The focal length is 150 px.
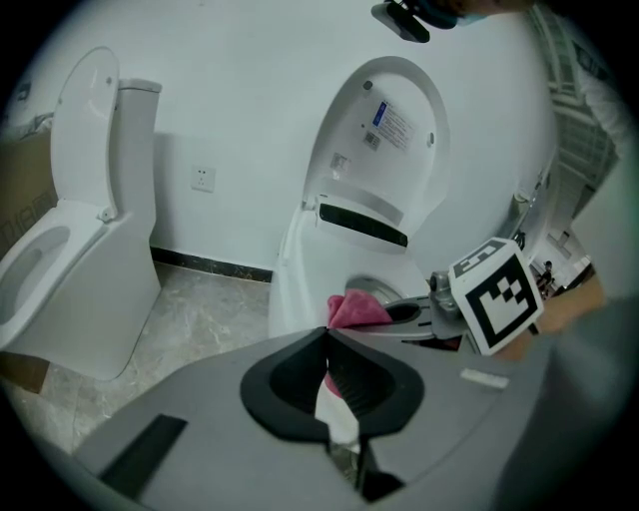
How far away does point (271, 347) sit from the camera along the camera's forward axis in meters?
0.072

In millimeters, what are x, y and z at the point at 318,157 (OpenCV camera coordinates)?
(-8, -231, 321)

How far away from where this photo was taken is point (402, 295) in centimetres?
35.3

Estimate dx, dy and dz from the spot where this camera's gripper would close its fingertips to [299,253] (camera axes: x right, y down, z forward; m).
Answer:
(-0.047, -0.055, 0.151)

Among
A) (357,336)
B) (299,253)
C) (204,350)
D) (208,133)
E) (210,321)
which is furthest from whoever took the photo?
(210,321)

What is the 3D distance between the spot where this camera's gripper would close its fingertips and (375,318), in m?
0.072

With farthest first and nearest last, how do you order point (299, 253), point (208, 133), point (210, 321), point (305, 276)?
point (210, 321)
point (208, 133)
point (299, 253)
point (305, 276)

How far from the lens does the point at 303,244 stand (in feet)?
0.915

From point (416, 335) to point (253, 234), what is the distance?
59.8cm

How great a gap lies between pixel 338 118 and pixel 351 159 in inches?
4.21

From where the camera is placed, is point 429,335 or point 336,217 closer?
point 429,335

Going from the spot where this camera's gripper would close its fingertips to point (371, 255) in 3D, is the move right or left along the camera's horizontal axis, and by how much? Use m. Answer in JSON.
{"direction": "right", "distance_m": 0.119}

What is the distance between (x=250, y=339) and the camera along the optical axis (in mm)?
501

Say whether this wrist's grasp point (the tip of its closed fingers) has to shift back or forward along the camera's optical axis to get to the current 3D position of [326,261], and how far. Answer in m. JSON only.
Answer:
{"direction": "forward", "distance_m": 0.172}

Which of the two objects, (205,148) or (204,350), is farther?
(204,350)

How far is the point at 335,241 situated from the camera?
1.085 feet

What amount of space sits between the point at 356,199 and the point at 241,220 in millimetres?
420

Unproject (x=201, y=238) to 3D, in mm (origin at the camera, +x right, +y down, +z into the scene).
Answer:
(-500, -67, 529)

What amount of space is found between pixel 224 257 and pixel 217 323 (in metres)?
0.283

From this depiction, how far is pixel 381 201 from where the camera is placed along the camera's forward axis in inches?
16.94

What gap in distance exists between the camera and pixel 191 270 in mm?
600

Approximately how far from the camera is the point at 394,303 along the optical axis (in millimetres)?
185

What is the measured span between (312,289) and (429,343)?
0.524 ft

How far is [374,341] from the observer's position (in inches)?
3.24

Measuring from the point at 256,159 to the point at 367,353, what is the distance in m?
0.539

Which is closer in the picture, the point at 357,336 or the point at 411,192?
the point at 357,336

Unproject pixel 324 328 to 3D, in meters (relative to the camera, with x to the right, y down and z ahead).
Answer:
(0.003, 0.055, 0.104)
